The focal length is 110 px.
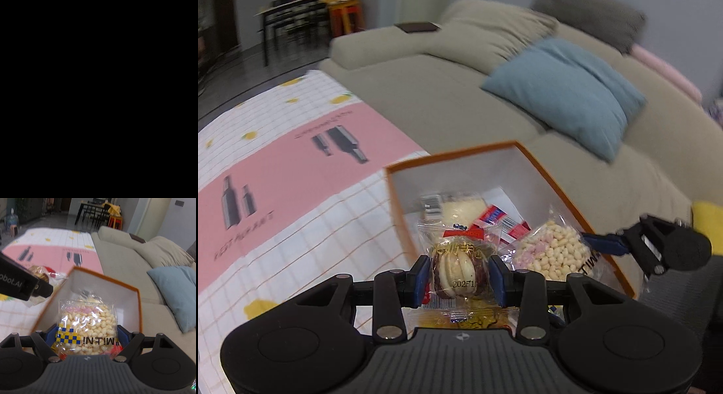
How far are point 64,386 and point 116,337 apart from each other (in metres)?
0.092

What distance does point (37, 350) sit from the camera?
60 millimetres

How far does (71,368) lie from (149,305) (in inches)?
18.97

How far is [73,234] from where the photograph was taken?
0.853m

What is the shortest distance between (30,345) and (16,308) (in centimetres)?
29.1

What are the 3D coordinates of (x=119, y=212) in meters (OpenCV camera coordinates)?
(0.663, -2.303, 2.461)

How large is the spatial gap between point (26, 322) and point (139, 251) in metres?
0.956

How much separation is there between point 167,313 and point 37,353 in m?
0.542

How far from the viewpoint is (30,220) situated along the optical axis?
232.4cm

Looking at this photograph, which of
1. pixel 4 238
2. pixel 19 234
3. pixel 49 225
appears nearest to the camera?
pixel 4 238

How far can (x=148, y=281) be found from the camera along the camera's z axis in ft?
1.945

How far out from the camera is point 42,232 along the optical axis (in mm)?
759

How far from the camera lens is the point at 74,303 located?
13.5 centimetres

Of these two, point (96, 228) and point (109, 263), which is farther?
point (96, 228)

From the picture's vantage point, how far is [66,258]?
0.543 metres

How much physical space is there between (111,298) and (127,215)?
274.1 centimetres

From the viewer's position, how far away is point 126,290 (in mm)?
339

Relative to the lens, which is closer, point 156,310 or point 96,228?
point 156,310

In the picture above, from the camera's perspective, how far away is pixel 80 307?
134 mm

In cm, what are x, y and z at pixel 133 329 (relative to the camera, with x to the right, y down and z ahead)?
(9.0, 8.2, 26.4)

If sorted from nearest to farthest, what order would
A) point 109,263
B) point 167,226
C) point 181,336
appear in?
point 181,336
point 109,263
point 167,226

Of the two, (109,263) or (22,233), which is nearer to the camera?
(109,263)

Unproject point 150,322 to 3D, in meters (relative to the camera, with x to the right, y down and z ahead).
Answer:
(0.202, 0.100, 0.389)
